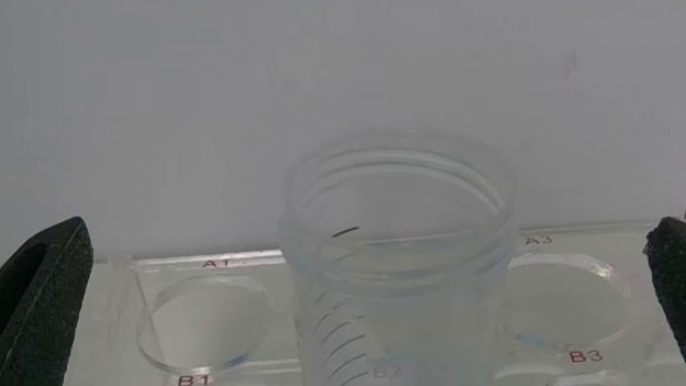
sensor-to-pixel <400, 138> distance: 27.5 cm
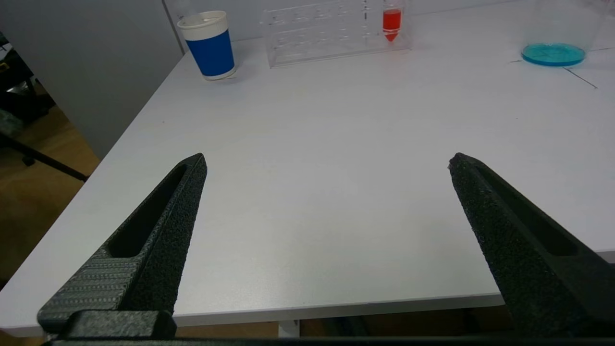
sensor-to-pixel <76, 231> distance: 30.4 cm
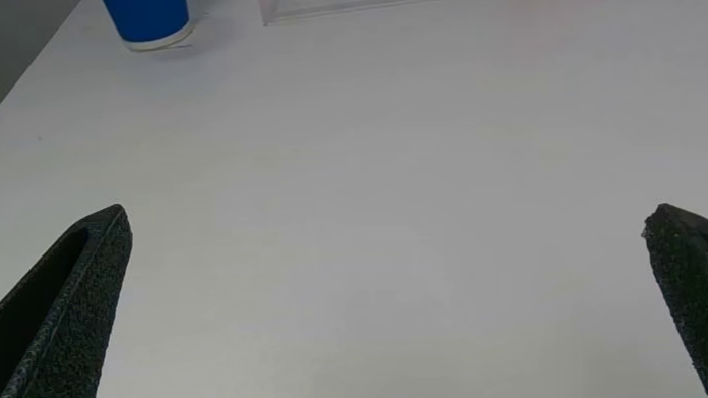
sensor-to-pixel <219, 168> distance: 38.5 cm
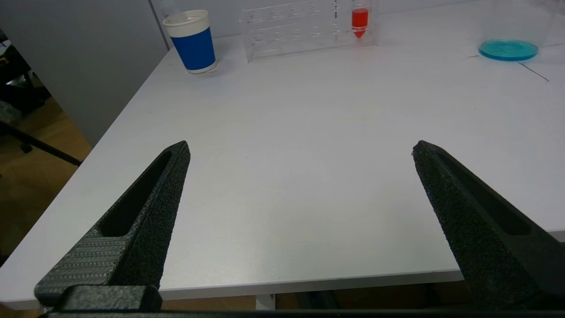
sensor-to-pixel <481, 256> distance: 7.7 cm
